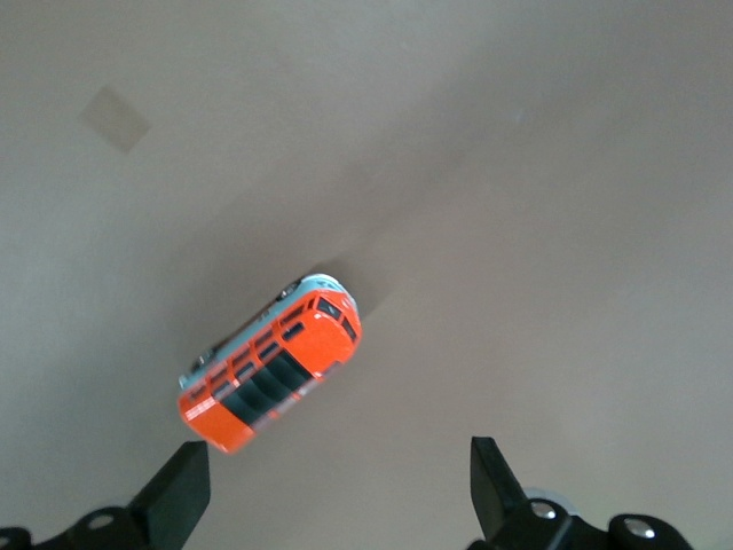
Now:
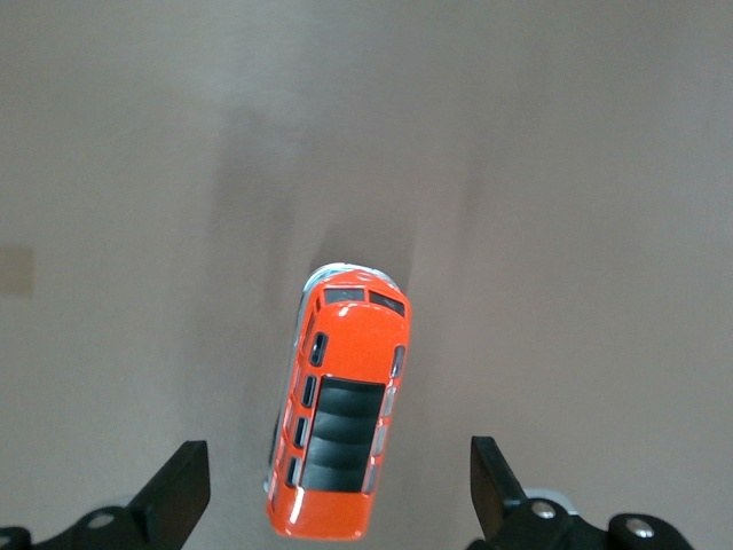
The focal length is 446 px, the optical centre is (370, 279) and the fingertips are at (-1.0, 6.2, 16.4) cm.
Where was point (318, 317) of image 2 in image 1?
[305, 313]
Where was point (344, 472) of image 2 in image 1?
[248, 408]
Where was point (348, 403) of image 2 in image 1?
[285, 373]
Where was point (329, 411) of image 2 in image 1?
[271, 370]
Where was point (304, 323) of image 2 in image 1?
[292, 306]
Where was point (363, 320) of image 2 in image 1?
[330, 333]
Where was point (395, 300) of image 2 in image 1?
[354, 332]
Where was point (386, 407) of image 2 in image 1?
[303, 390]
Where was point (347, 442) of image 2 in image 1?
[266, 394]
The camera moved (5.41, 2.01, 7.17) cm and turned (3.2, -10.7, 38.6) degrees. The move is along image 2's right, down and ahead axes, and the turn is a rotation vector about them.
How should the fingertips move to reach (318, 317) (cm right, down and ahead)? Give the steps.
Match in image 1: (305, 313)
Lens distortion: small
With the camera's turn undone = (305, 313) rotated by (-3.2, 10.7, -38.6) degrees = (426, 342)
Parallax in x = 426 − 318 = 108 px
Pixels from centre = 426 − 370 = 56 px
Depth = (focal length × move right − pixels from centre × move ahead) / parallax = (446 × 5.41 − 56 × 7.17) / 108 = (2412.86 − 401.52) / 108 = 2011.34 / 108 = 18.6 cm
Right of the camera = (x − centre x) × depth / focal length = (318 − 370) × 18.6 / 446 = -2.2 cm
Down from the camera = (y − centre y) × depth / focal length = (317 − 279) × 18.6 / 446 = 1.6 cm
From the fingertips = (right, down, depth) − fingertips = (-2.2, 1.6, 18.6) − (-1.0, 6.2, 16.4) = (-1.2, -4.6, 2.2) cm
Between the fingers? no
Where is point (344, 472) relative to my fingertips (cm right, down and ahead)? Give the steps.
Match in image 1: (248, 408)
Lens distortion: small
With the camera's turn undone = (248, 408) rotated by (-3.2, 10.7, -38.6) degrees = (441, 453)
Parallax in x = 441 − 344 = 97 px
Pixels from centre = 441 − 370 = 71 px
Depth = (focal length × move right − pixels from centre × move ahead) / parallax = (446 × 5.41 − 71 × 7.17) / 97 = (2412.86 − 509.07) / 97 = 1903.79 / 97 = 19.6 cm
Right of the camera = (x − centre x) × depth / focal length = (344 − 370) × 19.6 / 446 = -1.1 cm
Down from the camera = (y − centre y) × depth / focal length = (472 − 279) × 19.6 / 446 = 8.5 cm
From the fingertips = (right, down, depth) − fingertips = (-1.1, 8.5, 19.6) − (-1.0, 6.2, 16.4) = (-0.1, 2.3, 3.2) cm
Between the fingers? no
